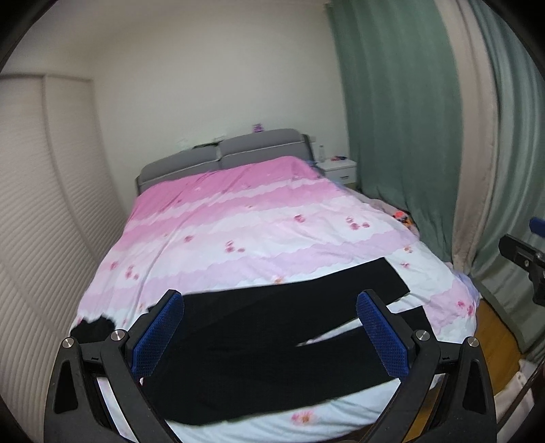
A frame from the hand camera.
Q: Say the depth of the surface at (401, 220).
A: 161 cm
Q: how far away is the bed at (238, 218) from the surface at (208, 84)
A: 172 cm
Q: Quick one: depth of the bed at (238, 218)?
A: 115 cm
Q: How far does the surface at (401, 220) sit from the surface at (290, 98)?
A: 175 cm
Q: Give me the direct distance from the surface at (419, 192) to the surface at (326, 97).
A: 152 cm
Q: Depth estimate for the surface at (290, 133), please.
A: 203 cm
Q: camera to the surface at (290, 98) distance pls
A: 200 cm
